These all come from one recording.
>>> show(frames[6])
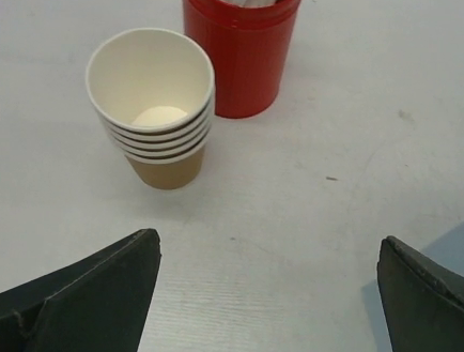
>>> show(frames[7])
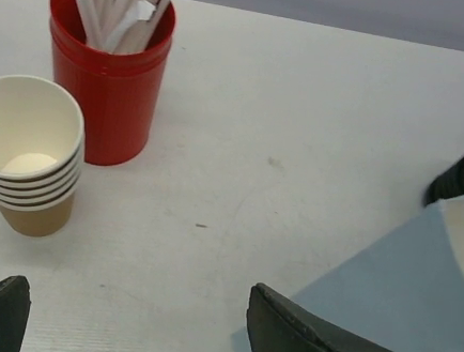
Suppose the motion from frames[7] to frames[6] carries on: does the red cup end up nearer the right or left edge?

right

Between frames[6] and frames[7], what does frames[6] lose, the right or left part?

right

